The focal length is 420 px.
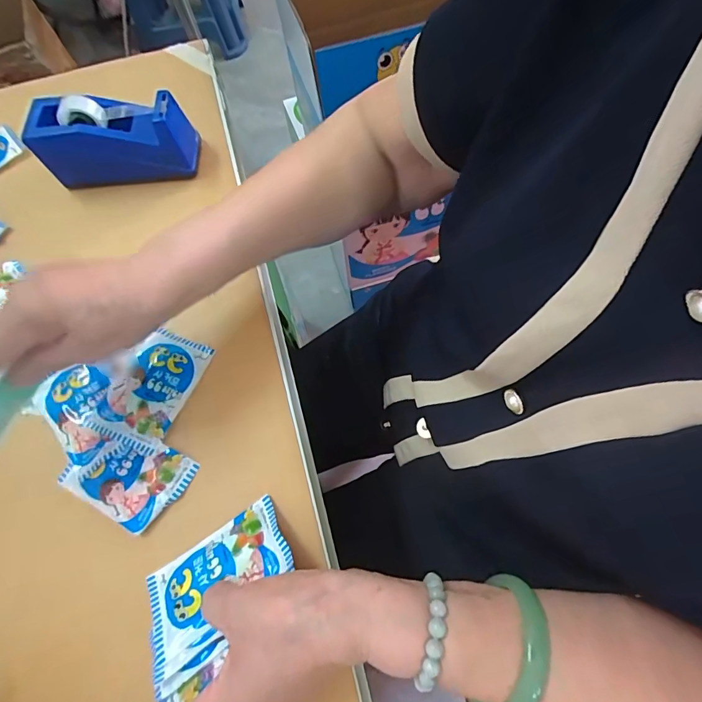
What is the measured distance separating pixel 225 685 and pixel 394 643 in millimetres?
93

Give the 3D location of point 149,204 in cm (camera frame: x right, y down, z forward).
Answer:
(-21.8, -15.8, 45.6)

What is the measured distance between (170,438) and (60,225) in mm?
291

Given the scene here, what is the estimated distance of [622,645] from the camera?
22.4 cm

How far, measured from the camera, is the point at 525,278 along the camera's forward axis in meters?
0.229

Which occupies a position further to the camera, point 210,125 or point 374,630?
point 210,125

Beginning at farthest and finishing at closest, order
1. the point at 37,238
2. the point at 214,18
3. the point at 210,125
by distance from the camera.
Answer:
the point at 214,18 → the point at 210,125 → the point at 37,238

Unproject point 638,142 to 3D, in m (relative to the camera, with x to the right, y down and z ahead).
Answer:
(0.117, -0.085, 0.171)

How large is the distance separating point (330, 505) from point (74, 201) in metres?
0.476

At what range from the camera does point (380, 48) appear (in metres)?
0.442

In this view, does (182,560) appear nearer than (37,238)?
Yes

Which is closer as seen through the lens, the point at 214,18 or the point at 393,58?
the point at 393,58

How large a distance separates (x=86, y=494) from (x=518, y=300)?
0.352 metres

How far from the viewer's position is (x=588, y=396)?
0.212 metres

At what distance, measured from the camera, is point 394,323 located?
1.564ft

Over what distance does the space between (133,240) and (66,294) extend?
219 millimetres

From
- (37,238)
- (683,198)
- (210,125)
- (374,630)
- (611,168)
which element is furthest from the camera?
(210,125)

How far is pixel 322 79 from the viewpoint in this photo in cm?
45.8

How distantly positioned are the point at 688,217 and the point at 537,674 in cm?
23.8

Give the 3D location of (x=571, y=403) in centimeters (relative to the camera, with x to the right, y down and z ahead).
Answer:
(11.6, 2.8, 22.2)

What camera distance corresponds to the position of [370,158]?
13.26 inches

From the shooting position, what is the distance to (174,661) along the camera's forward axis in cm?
26.1

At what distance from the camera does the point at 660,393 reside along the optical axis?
0.183 meters
